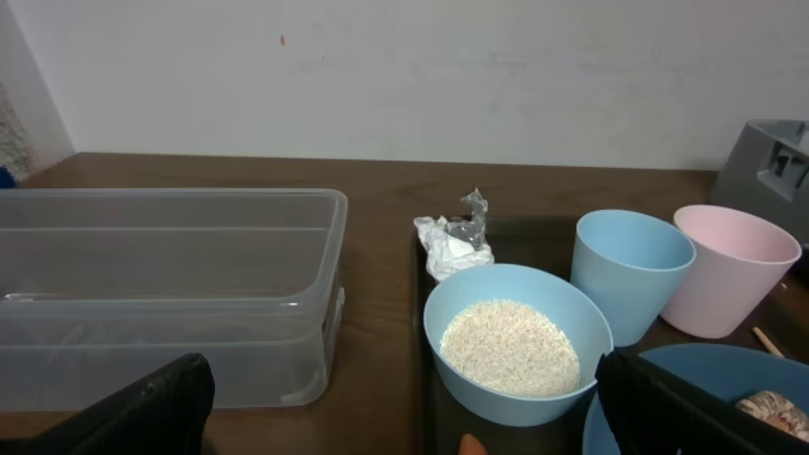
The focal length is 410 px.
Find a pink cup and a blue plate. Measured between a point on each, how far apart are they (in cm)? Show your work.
Pink cup: at (728, 290), depth ≈ 27.7 cm
Blue plate: at (735, 372), depth ≈ 24.5 cm
Gap across the image ≈ 5.0 cm
Depth gap = 27.7 - 24.5 = 3.2 cm
Total distance = sqrt(gap across the image^2 + depth gap^2) = sqrt(5.0^2 + 3.2^2) = 5.9 cm
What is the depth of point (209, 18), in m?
0.530
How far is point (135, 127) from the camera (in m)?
0.616
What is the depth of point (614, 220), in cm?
31.3
